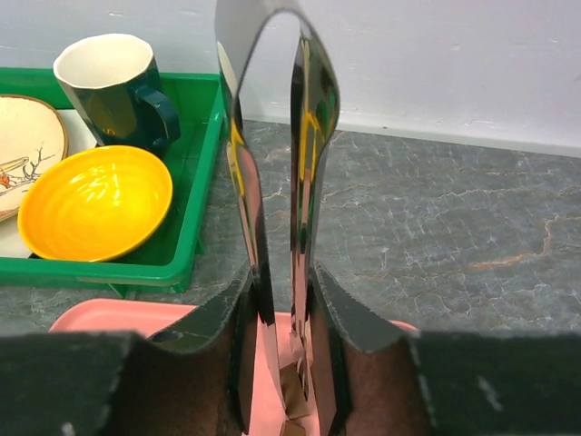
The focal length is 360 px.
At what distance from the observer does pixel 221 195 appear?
371 mm

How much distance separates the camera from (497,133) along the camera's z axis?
440 millimetres

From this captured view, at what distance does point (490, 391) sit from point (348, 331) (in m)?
0.048

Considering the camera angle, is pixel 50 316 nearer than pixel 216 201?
Yes

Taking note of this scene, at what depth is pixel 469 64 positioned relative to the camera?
378 millimetres

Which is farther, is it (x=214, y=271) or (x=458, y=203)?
(x=458, y=203)

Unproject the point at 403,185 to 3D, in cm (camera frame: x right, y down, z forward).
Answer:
(12.4, -3.6, 38.2)

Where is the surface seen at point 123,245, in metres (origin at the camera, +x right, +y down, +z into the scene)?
(-0.143, 0.023, 0.304)

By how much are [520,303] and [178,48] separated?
1.449 feet

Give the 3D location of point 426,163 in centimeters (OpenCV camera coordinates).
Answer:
(15.6, -6.2, 40.1)

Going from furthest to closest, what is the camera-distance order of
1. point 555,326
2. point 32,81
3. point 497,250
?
point 32,81, point 497,250, point 555,326

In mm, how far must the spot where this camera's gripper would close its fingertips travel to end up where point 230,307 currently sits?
57

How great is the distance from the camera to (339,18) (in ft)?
1.180

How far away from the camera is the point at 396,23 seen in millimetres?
356

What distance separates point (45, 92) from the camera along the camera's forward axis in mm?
401

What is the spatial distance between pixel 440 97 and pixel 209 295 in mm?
342

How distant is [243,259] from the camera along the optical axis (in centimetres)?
32.9

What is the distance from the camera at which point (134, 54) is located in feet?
1.071

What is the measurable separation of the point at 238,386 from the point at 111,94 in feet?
0.969

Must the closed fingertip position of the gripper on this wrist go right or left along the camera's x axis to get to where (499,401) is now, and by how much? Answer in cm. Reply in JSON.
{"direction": "right", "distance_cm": 2.0}

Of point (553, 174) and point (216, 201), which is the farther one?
point (553, 174)

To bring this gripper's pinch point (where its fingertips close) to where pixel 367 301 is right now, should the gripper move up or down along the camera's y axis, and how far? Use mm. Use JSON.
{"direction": "down", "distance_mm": 51}

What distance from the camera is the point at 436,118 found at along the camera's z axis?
438 millimetres

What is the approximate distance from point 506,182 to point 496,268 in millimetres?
116

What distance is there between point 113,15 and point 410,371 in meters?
0.475

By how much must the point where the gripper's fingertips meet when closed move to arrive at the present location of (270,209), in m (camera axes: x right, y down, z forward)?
(-0.016, -0.030, 0.213)

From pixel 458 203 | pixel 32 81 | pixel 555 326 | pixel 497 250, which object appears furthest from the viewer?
pixel 32 81
